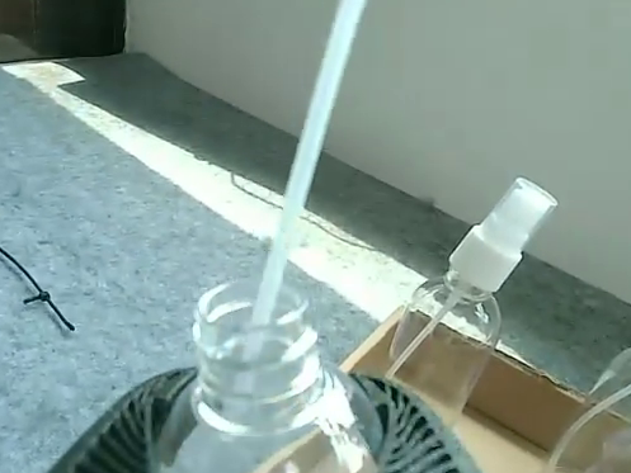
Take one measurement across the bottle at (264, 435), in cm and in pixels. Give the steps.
True size ≈ 3.9 cm
Opposite edges: (165, 423), (377, 449)
Size in the image = sqrt((377 - 165)^2 + (449 - 423)^2) = 214 px
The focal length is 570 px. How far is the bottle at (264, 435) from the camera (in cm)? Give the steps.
Distance = focal length * true size / size in the image = 570 * 3.9 / 214 = 10.4 cm
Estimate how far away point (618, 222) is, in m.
0.425
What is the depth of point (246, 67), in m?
0.604
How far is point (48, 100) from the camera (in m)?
0.562
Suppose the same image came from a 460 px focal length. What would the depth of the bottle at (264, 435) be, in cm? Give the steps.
Distance = focal length * true size / size in the image = 460 * 3.9 / 214 = 8.4 cm
